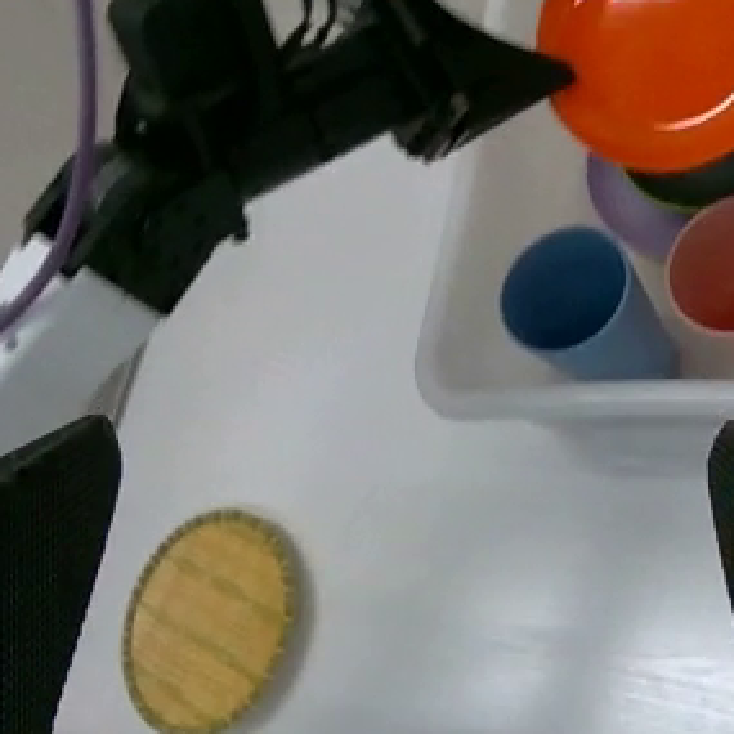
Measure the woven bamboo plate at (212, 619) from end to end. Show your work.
True size ≈ 18.3 cm
Opposite edges: (160, 732), (267, 518)
Size in pixels = sqrt((267 - 160)^2 + (732 - 518)^2) = 239 px
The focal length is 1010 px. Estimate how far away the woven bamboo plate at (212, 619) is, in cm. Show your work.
Distance = focal length * true size / size in pixels = 1010 * 18.3 / 239 = 77.3 cm
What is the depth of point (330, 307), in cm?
89.9
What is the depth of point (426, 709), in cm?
69.3
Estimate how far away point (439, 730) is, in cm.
68.2
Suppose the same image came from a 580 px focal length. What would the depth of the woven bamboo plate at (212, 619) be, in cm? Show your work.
Distance = focal length * true size / size in pixels = 580 * 18.3 / 239 = 44.4 cm
